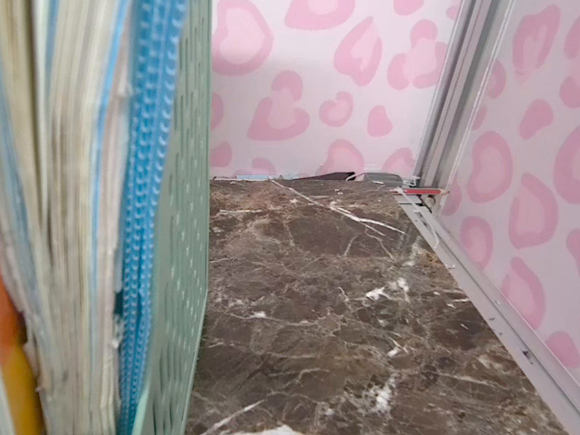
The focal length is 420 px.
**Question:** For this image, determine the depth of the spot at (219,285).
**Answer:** Roughly 32.0 centimetres.

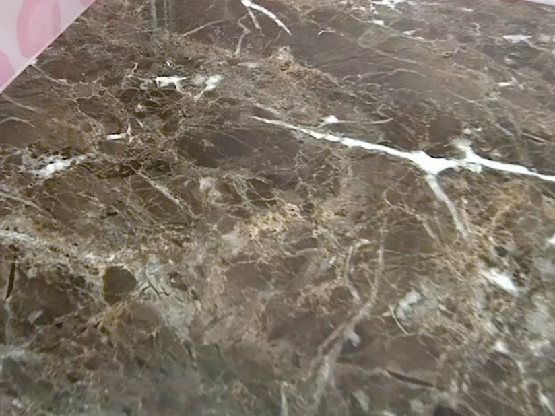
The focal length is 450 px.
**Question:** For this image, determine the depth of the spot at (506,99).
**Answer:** Roughly 30.9 centimetres.

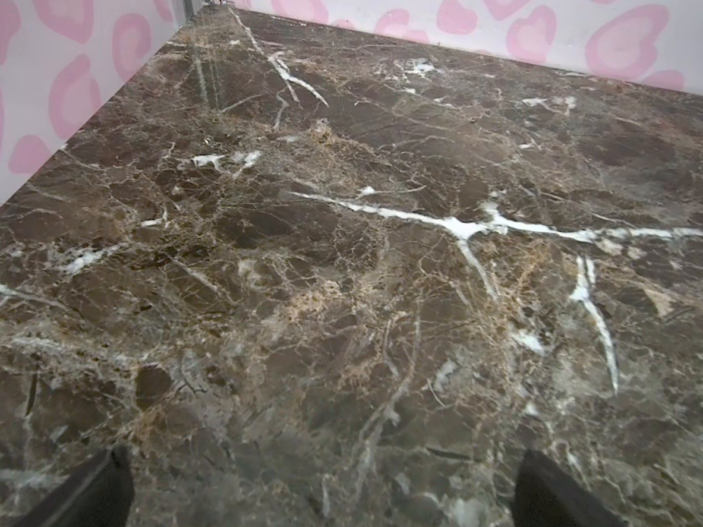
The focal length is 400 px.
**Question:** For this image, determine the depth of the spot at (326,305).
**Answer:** Roughly 20.0 centimetres.

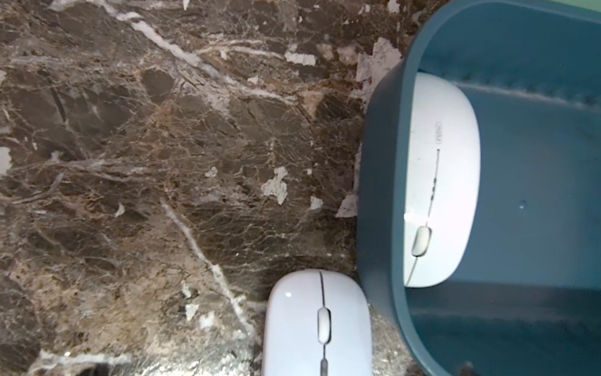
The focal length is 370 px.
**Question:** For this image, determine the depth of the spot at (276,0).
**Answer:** Roughly 20.9 centimetres.

